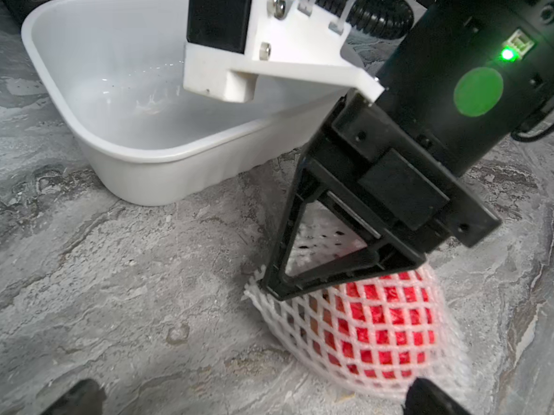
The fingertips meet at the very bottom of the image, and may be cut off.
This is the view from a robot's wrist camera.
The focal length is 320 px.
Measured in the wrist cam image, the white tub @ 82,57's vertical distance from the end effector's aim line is 83 mm up.
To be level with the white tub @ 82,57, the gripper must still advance 218 mm.
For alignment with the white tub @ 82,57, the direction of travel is left.
